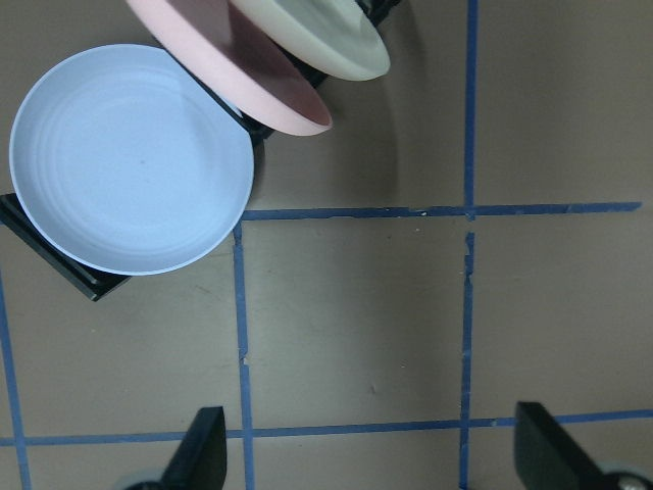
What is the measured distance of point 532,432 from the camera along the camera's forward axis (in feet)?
0.44

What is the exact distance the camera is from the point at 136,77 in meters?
0.43

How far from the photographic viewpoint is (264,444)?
52.3 cm

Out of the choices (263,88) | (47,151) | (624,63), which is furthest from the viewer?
(624,63)

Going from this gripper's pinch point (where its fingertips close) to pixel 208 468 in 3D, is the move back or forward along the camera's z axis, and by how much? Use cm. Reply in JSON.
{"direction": "back", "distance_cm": 3.3}

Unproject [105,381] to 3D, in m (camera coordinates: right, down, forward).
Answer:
(-0.237, 0.142, 0.501)

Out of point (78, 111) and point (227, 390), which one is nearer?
point (78, 111)

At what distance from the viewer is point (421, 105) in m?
0.47

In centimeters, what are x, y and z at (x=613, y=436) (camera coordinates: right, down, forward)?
(32.9, 21.9, 54.5)

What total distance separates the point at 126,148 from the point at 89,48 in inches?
4.15

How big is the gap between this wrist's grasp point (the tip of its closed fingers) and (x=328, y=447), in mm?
404

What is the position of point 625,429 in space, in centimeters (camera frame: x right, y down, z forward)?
(34.3, 21.1, 54.5)

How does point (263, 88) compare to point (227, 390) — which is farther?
point (227, 390)

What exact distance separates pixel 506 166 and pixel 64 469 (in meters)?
0.57

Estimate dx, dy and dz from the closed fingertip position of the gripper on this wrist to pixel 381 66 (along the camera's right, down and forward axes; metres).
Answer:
(0.028, -0.199, 0.212)

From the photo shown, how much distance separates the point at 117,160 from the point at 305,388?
299mm

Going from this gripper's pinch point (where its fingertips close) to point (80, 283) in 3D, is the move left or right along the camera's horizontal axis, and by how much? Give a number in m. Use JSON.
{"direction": "left", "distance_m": 0.227}

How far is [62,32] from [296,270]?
317 millimetres

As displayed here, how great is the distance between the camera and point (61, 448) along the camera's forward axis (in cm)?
51.0

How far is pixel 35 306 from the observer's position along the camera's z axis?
48.3 cm

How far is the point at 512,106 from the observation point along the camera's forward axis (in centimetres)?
47.7

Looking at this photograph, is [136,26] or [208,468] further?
[136,26]

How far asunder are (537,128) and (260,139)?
0.28 metres

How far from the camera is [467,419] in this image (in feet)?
1.75

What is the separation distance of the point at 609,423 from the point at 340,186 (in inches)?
16.27

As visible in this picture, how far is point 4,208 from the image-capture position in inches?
15.81

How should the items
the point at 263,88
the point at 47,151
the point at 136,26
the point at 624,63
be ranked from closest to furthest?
1. the point at 263,88
2. the point at 47,151
3. the point at 136,26
4. the point at 624,63
